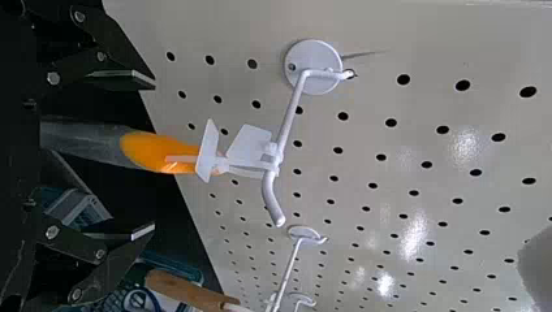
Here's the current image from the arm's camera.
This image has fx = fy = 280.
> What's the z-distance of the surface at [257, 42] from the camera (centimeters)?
16.3 cm
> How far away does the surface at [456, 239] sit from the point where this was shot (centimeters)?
22.5 cm
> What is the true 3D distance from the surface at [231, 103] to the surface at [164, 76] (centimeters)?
5.1 cm
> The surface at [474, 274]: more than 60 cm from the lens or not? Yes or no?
no
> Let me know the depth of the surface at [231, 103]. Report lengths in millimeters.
198 mm
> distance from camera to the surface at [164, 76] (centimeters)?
19.9 cm
